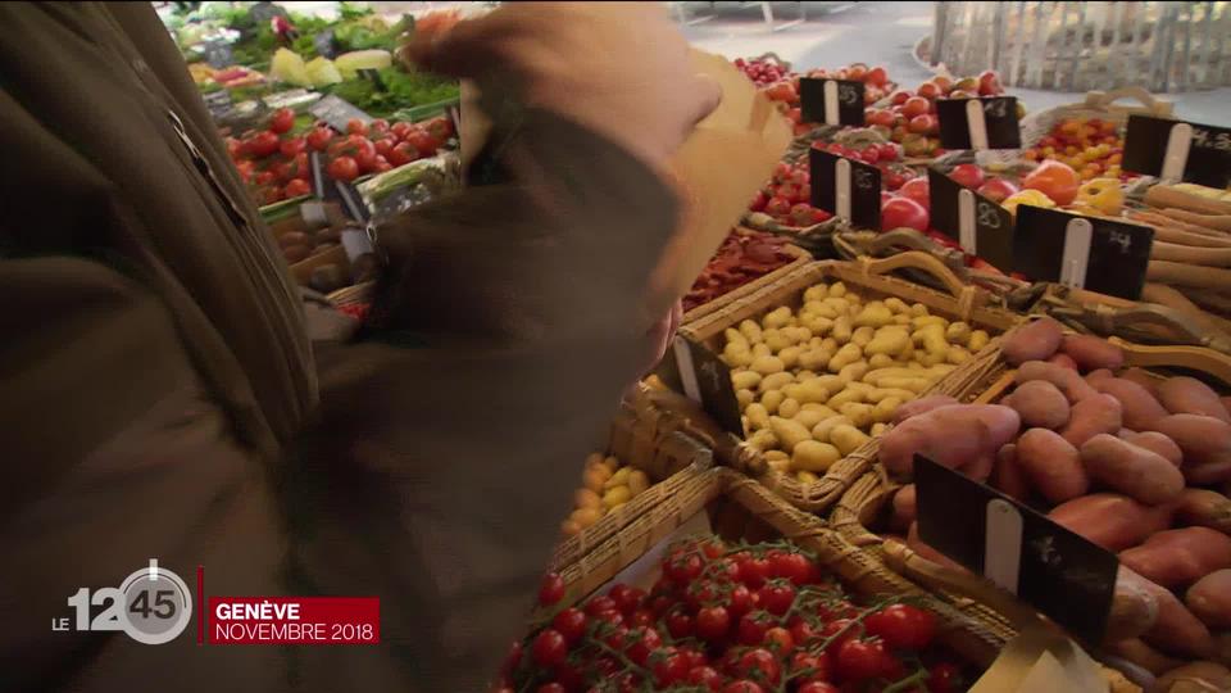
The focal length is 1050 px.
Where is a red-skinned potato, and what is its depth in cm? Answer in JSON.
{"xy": [949, 436], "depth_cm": 85.8}
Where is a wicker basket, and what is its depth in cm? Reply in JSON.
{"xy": [775, 521], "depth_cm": 88.7}
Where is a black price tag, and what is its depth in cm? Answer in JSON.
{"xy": [1017, 548], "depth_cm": 68.5}
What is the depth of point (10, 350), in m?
0.369
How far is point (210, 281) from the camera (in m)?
0.459
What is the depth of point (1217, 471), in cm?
81.1
